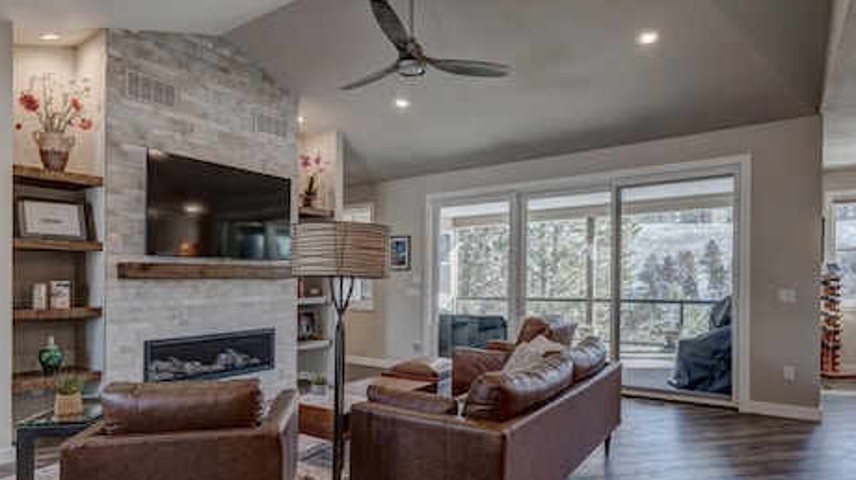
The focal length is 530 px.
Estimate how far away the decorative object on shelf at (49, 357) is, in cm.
376.2
